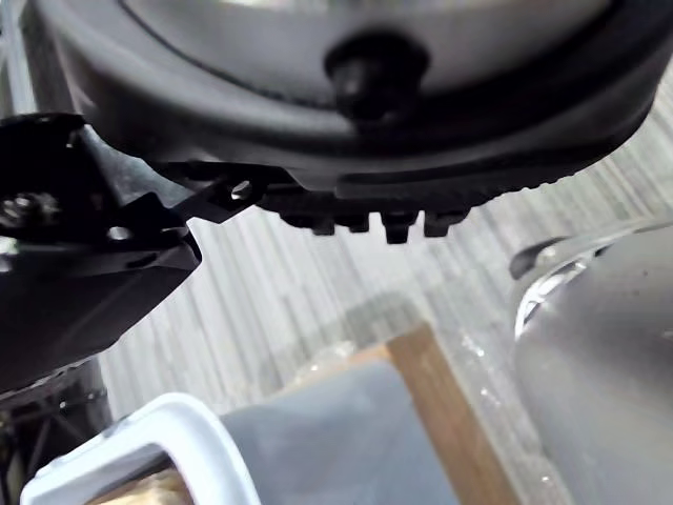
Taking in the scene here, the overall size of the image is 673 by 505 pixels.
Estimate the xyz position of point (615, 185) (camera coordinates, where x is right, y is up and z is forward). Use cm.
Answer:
(41.5, 10.9, 48.0)

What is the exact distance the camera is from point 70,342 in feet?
0.291

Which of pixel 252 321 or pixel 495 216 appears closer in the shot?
pixel 495 216

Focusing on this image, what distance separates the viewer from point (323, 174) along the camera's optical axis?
2.47 inches

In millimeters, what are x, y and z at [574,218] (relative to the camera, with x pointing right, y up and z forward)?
(370, 62, 506)

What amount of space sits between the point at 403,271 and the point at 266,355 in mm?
488

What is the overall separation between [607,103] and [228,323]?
103.4 centimetres

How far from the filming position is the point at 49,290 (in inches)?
2.98

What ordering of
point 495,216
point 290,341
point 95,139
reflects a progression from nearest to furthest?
1. point 95,139
2. point 495,216
3. point 290,341

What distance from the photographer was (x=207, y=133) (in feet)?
0.184

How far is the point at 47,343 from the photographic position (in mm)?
84

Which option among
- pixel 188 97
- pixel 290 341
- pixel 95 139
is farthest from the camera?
pixel 290 341

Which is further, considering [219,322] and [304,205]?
[219,322]

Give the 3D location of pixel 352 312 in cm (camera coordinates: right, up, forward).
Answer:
(2.5, -13.2, 75.0)

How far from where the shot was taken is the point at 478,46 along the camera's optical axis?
4.7 centimetres

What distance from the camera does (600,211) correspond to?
0.490 metres

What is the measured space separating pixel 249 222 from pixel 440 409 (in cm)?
66.4

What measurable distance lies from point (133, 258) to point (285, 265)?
2.532 feet

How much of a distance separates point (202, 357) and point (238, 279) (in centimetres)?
32.9

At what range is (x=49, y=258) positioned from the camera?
7.1 cm

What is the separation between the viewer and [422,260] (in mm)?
650

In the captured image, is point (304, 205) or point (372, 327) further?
point (372, 327)

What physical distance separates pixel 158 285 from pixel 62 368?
37 millimetres
